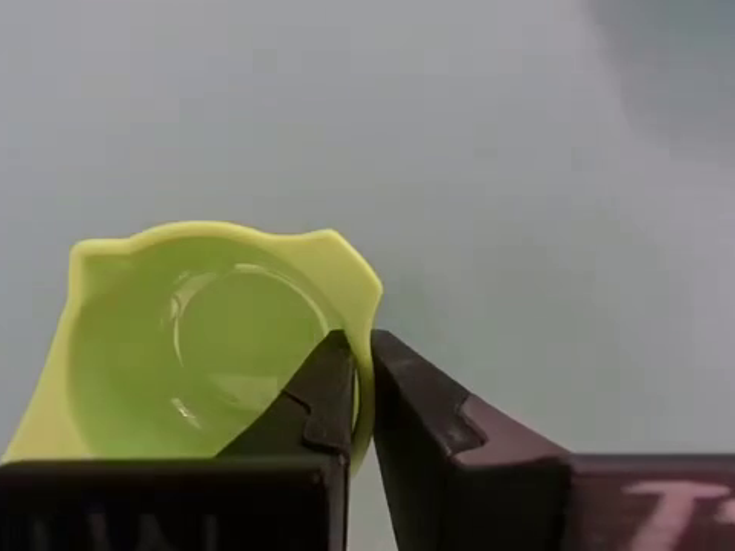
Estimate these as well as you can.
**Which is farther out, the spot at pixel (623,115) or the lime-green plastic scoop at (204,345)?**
The farther one is the spot at pixel (623,115).

